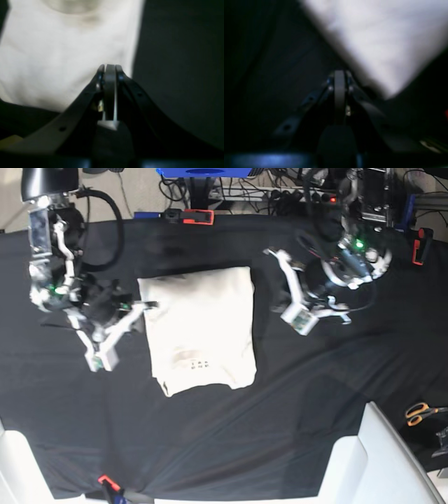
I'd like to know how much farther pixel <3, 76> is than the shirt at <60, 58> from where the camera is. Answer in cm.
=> 3.9 cm
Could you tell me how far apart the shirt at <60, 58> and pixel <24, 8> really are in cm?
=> 11.9 cm
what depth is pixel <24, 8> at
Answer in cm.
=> 23.1 cm
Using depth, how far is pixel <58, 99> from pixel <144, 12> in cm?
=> 19.8 cm
